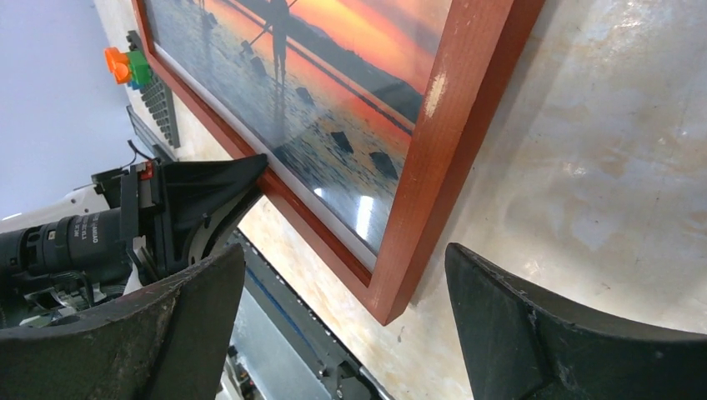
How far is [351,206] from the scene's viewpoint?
0.787 feet

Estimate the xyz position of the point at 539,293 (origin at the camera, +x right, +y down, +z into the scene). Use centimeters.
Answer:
(4.8, 2.4, 9.3)

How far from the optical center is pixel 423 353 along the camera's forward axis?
0.25 meters

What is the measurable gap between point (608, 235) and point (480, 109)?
64 mm

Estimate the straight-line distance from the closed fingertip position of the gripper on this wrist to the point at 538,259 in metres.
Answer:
0.08

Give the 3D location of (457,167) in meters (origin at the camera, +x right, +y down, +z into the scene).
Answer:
(0.044, -0.015, 0.152)

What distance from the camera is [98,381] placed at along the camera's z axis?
63mm

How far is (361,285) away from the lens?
244mm

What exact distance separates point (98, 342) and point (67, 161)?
99.4 centimetres

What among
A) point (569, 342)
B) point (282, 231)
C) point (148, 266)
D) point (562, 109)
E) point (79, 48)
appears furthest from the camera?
point (79, 48)

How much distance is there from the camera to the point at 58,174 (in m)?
0.83

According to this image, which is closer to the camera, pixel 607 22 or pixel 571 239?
pixel 607 22

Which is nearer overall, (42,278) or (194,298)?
(194,298)

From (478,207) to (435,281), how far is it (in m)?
0.06

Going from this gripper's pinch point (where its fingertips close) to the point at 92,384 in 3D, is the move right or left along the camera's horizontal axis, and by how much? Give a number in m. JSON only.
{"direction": "left", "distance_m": 0.041}

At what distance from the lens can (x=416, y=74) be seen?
0.16 meters

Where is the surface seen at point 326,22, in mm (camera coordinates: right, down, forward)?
(-15, -96, 192)

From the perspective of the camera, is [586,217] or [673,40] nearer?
[673,40]

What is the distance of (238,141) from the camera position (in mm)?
336

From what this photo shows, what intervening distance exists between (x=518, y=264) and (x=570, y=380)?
0.10 metres

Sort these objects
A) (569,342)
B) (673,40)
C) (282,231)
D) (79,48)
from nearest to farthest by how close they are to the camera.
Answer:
(569,342) < (673,40) < (282,231) < (79,48)

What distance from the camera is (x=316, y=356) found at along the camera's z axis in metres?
0.42

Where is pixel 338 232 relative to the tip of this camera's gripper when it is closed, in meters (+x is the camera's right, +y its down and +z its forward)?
(-0.007, 0.002, 0.116)

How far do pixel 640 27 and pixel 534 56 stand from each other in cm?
3.0

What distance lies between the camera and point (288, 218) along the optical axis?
29.7cm

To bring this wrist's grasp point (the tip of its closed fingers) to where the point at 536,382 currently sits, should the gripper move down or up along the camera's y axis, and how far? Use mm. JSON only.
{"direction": "down", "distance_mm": 18}

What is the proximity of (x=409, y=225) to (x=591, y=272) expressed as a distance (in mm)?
78
